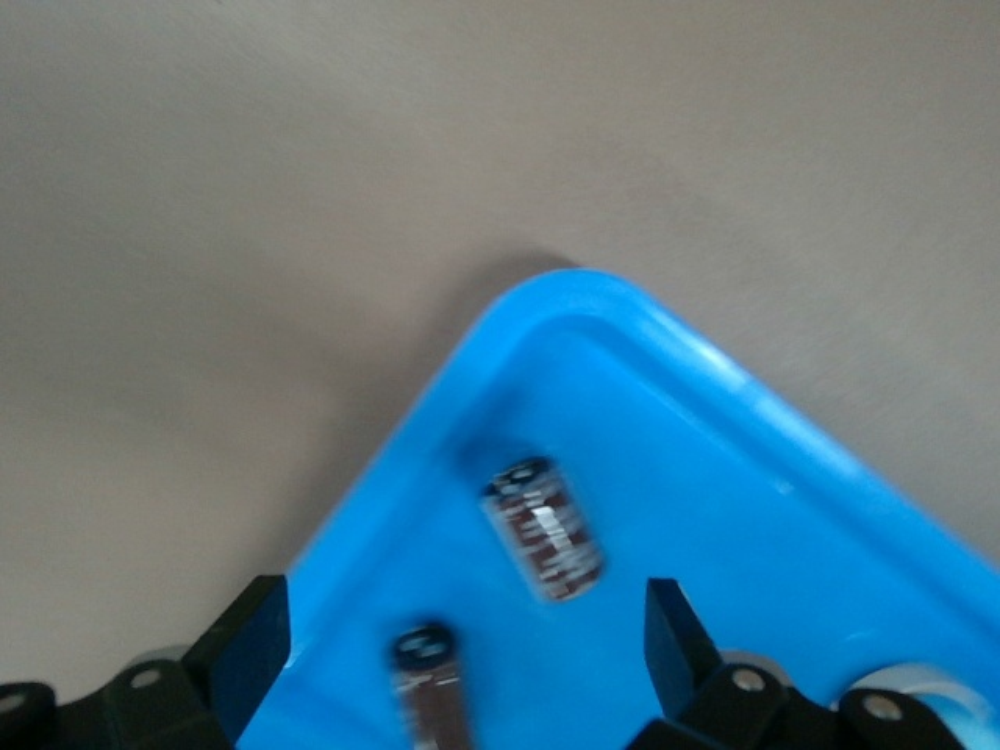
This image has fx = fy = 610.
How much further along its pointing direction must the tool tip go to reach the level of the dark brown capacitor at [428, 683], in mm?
60
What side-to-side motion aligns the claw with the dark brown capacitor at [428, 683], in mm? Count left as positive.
19
